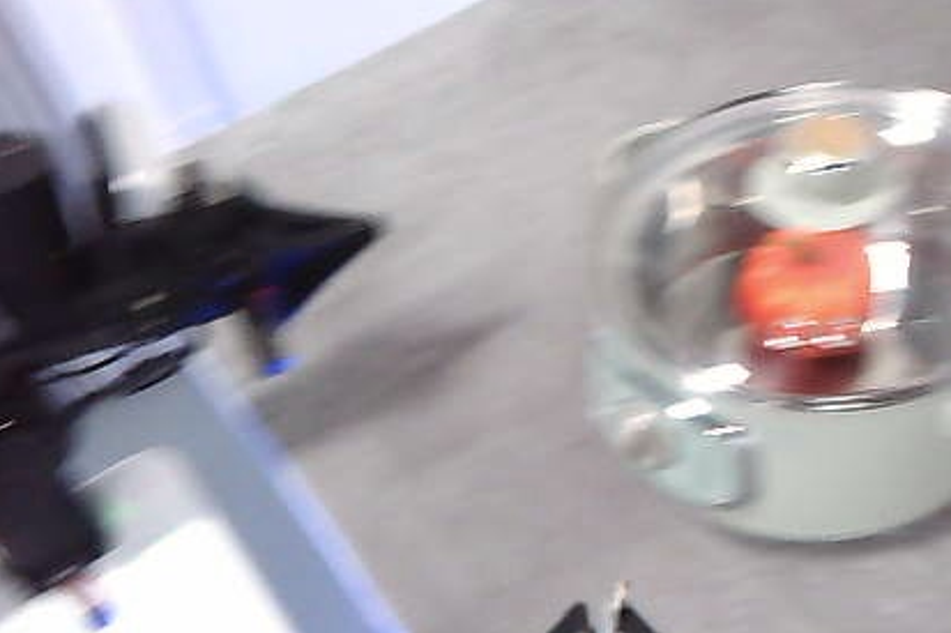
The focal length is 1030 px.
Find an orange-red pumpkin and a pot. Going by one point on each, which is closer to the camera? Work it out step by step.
Orange-red pumpkin: pixel (802, 293), depth: about 56.2 cm
Pot: pixel (834, 420), depth: about 48.3 cm
Comparison: 48.3 < 56.2
Closer: pot
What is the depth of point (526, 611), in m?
0.586
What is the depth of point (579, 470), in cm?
64.1
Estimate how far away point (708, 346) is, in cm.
64.9
